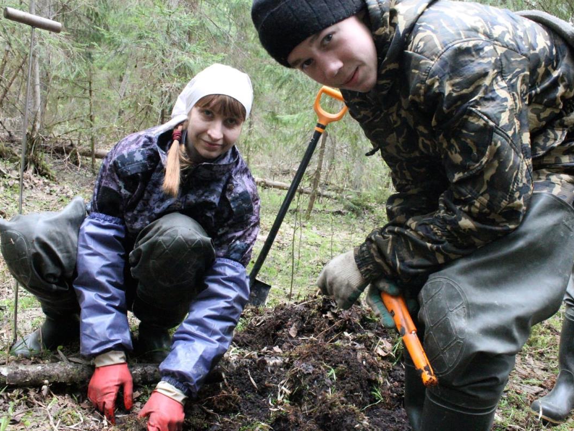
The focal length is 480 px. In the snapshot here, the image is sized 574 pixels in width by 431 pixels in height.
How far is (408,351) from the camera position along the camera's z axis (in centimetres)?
180

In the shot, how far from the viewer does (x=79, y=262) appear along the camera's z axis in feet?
6.94

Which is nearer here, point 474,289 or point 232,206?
point 474,289

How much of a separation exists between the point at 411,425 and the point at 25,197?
4.89m

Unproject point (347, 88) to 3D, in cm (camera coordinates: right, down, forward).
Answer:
(21, -44, 165)

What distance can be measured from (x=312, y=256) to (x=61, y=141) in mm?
4485

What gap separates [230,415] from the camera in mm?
2100

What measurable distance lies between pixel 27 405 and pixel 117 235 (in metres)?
0.78

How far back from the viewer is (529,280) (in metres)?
1.56

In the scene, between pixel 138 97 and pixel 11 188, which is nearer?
pixel 11 188

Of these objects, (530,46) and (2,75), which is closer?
(530,46)

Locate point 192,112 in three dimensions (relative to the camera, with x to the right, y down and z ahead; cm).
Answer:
(-44, -48, 223)

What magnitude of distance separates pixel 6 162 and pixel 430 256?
617cm

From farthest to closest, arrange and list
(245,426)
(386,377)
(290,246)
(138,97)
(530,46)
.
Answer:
(138,97) > (290,246) > (386,377) > (245,426) > (530,46)

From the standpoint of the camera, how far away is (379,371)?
242 centimetres

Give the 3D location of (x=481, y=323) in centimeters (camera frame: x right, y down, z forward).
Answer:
(61, 34, 149)

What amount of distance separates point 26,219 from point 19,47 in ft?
16.0

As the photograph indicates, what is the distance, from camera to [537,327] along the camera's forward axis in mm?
3437

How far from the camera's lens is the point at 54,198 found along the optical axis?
18.2ft

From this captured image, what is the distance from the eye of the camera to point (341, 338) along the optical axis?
2723mm

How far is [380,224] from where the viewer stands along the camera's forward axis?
697cm

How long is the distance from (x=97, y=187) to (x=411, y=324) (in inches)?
60.1

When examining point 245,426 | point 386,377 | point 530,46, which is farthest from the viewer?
point 386,377
